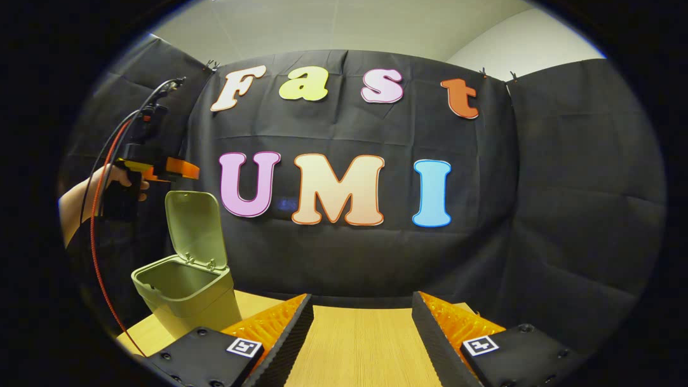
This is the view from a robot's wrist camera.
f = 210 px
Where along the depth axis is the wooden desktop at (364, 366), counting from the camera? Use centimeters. 33.2
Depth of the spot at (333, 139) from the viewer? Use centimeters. 79.1
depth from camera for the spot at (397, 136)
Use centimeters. 78.7
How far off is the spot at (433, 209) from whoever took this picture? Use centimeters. 75.8
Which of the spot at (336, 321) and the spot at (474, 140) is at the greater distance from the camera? spot at (474, 140)
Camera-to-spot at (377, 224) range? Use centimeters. 75.8
